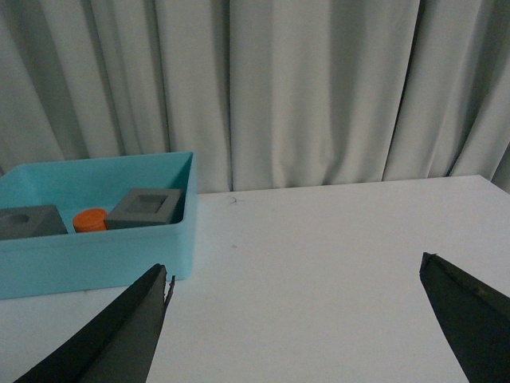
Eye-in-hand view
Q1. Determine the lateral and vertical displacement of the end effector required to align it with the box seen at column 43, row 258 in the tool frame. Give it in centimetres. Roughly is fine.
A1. 28 cm left, 20 cm down

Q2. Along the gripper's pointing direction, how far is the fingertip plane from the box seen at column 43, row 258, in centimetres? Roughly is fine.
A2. 22 cm

